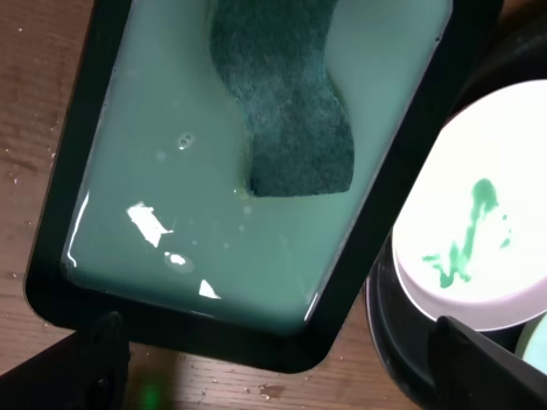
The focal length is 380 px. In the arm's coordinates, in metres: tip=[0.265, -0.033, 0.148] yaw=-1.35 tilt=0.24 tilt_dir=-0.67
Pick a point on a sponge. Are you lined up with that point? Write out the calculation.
Sponge: pixel (282, 107)
Where the gripper would land: (232, 182)
Error right in the picture ≈ 0.026 m
Error up in the picture ≈ 0.047 m
Picture right, in the arm's axes = (cos(yaw), sin(yaw)) = (cos(-1.35), sin(-1.35)) = (0.219, -0.976)
Picture up, in the arm's axes = (-sin(yaw), cos(yaw)) = (0.976, 0.219)
Move = error right × picture right + error up × picture up = 0.026 × (0.219, -0.976) + 0.047 × (0.976, 0.219) = (0.052, -0.015) m
New position = tip + move = (0.265, -0.033) + (0.052, -0.015) = (0.317, -0.048) m
Length of the move = √(0.052² + (-0.015)²) = 0.054 m
Lined up (within 0.02 m)? 0.054 ≥ 0.02, so no
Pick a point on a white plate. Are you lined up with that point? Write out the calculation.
White plate: pixel (516, 200)
Where the gripper would land: (232, 182)
Error right in the picture ≈ 0.205 m
Error up in the picture ≈ -0.021 m
Picture right, in the arm's axes = (cos(yaw), sin(yaw)) = (cos(-1.35), sin(-1.35)) = (0.219, -0.976)
Picture up, in the arm's axes = (-sin(yaw), cos(yaw)) = (0.976, 0.219)
Move = error right × picture right + error up × picture up = 0.205 × (0.219, -0.976) + (-0.021) × (0.976, 0.219) = (0.024, -0.205) m
New position = tip + move = (0.265, -0.033) + (0.024, -0.205) = (0.289, -0.238) m
Length of the move = √(0.024² + (-0.205)²) = 0.206 m
Lined up (within 0.02 m)? 0.206 ≥ 0.02, so no
